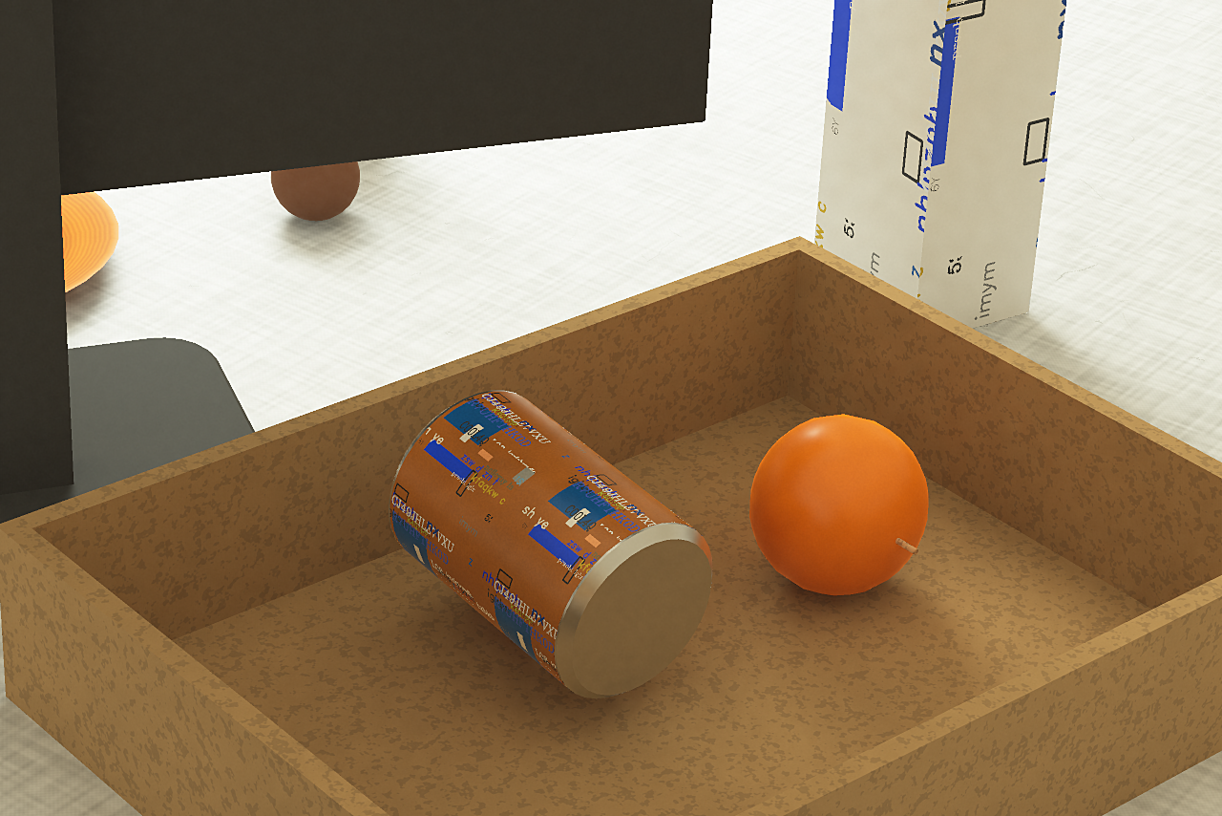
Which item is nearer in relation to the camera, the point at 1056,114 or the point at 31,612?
the point at 31,612

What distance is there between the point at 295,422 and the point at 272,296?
25.7 cm

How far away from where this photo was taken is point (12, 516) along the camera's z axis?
129.9 cm

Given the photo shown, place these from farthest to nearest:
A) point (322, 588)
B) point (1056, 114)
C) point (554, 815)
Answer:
point (1056, 114) > point (322, 588) > point (554, 815)

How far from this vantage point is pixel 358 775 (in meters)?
1.17

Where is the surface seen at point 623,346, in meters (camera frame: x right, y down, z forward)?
(0.005, -0.026, 1.342)

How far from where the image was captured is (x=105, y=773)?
116.2cm

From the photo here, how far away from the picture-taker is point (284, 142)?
1310 millimetres

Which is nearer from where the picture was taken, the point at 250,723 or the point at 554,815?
the point at 250,723

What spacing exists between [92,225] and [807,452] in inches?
16.80

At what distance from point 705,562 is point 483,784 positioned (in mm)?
114

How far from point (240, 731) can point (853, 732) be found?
252 millimetres

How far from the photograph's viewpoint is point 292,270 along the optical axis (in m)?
1.52

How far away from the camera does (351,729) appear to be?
3.919 ft

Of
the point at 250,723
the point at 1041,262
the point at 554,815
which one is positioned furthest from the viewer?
the point at 1041,262

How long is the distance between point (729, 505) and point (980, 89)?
23.0cm

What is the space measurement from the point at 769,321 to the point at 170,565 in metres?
0.31

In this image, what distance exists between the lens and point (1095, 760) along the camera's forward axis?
1.15 metres

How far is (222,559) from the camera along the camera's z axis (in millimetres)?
1240

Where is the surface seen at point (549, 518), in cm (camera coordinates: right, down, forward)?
(-2.2, 4.0, 116.9)

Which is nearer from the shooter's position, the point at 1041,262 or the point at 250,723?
the point at 250,723

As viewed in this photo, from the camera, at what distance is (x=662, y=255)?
5.072 feet

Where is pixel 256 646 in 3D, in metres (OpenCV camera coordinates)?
(-0.136, 0.091, 1.239)
